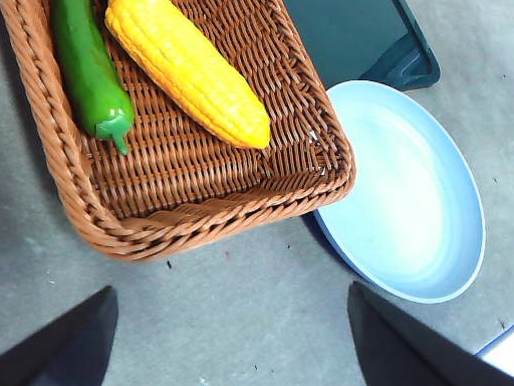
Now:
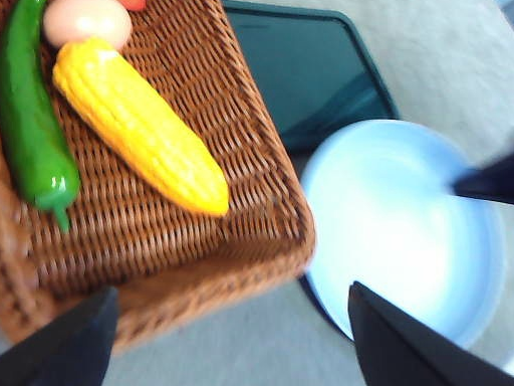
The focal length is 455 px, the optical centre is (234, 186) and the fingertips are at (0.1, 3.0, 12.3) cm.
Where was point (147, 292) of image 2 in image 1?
[198, 211]
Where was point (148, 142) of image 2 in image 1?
[195, 78]
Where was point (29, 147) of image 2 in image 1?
[88, 81]
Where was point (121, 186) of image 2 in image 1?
[170, 124]
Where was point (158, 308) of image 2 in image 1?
[209, 220]
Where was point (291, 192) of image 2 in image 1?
[331, 128]
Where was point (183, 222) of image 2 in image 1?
[227, 159]
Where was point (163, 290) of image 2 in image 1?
[212, 209]
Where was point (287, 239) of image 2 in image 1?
[326, 171]
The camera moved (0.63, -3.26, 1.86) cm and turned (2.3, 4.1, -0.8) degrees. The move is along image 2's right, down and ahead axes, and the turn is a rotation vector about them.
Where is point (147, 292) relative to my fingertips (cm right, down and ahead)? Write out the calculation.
Match in image 1: (198, 211)
Lens distortion: small
Without the rotation = (198, 211) rotated by (-2.3, -4.1, 0.8) degrees = (164, 229)
Shift in y = 229 − 292 = -63 px
Pixels from centre = 229 − 186 = 43 px
Depth = (focal length × move down − pixels from centre × move ahead) / shift = (455 × (-3.26) − 43 × 1.86) / (-63) = (-1483.3 − 79.98) / (-63) = -1563.28 / (-63) = 24.8 cm
Right of the camera = (x − centre x) × depth / focal length = (147 − 234) × 24.8 / 455 = -4.7 cm
Down from the camera = (y − centre y) × depth / focal length = (292 − 186) × 24.8 / 455 = 5.8 cm
From the fingertips = (right, down, depth) − fingertips = (-4.7, 5.8, 24.8) − (0.1, 3.0, 12.3) = (-4.8, 2.8, 12.5) cm
Between the fingers? no
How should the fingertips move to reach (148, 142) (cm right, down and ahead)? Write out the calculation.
Match in image 1: (195, 78)
Lens distortion: small
Without the rotation = (195, 78) rotated by (-2.3, -4.1, 0.8) degrees = (164, 96)
Shift in y = 96 − 142 = -46 px
Pixels from centre = 96 − 186 = -90 px
Depth = (focal length × move down − pixels from centre × move ahead) / shift = (455 × (-3.26) − (-90) × 1.86) / (-46) = (-1483.3 − (-167.4)) / (-46) = -1315.9 / (-46) = 28.6 cm
Right of the camera = (x − centre x) × depth / focal length = (148 − 234) × 28.6 / 455 = -5.4 cm
Down from the camera = (y − centre y) × depth / focal length = (142 − 186) × 28.6 / 455 = -2.8 cm
From the fingertips = (right, down, depth) − fingertips = (-5.4, -2.8, 28.6) − (0.1, 3.0, 12.3) = (-5.5, -5.8, 16.3) cm
Between the fingers? no
